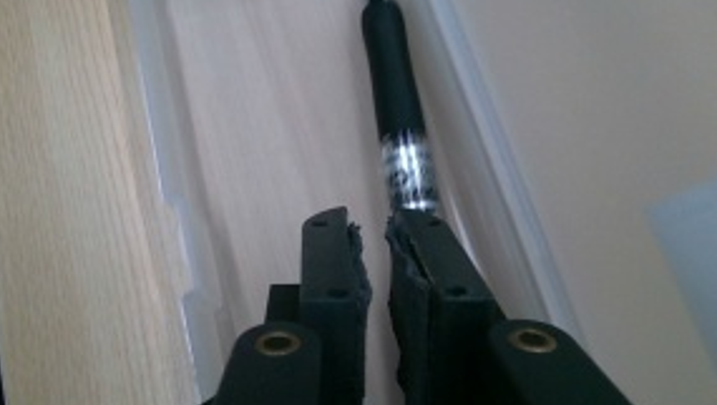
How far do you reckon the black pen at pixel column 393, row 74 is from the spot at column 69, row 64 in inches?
~3.7 inches

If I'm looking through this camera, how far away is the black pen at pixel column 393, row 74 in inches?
~4.7 inches

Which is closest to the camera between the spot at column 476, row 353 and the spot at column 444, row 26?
the spot at column 476, row 353

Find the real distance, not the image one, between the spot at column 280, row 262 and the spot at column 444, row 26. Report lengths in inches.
~2.9 inches

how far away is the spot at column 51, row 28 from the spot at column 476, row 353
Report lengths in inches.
~5.8 inches

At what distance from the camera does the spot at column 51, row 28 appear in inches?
~6.0 inches

